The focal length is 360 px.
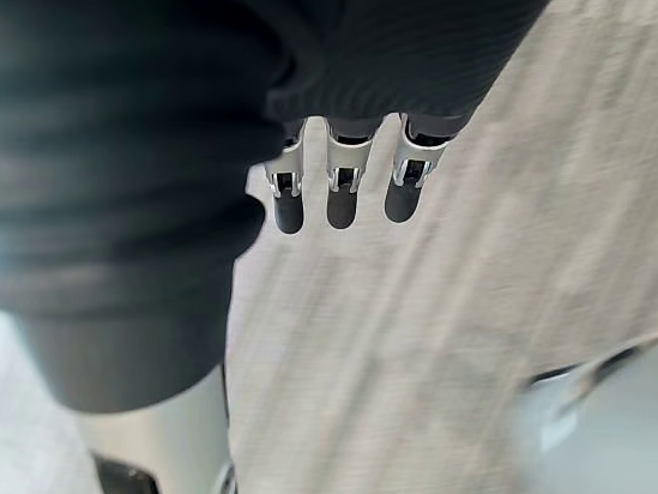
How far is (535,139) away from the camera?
572 millimetres

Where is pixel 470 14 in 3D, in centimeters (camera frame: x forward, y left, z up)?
(6.9, -2.6, 4.3)

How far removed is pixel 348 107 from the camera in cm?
8.9

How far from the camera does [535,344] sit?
0.55m

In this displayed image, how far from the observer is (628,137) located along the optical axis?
541 millimetres

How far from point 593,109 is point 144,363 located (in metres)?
0.69

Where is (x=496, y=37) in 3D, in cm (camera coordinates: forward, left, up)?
(7.6, -3.4, 4.2)

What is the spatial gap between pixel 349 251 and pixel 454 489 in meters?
0.40

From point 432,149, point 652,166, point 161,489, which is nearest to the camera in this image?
point 161,489

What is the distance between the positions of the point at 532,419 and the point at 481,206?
32.1 centimetres

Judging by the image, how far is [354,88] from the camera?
0.270ft

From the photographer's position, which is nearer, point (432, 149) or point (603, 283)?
point (432, 149)

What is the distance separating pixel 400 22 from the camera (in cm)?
6.8

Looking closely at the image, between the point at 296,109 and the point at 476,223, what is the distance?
547mm

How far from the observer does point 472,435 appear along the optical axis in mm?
559

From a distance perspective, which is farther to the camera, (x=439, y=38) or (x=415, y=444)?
(x=415, y=444)

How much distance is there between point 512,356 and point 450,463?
0.19 m

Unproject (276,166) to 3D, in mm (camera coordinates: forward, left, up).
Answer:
(148, 22, 33)

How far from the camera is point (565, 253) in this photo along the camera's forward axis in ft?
1.82

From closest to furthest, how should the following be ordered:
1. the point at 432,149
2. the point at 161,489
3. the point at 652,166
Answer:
the point at 161,489
the point at 432,149
the point at 652,166

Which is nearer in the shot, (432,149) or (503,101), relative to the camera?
(432,149)

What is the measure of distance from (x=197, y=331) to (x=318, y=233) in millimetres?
547

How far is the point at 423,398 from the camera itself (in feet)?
1.88
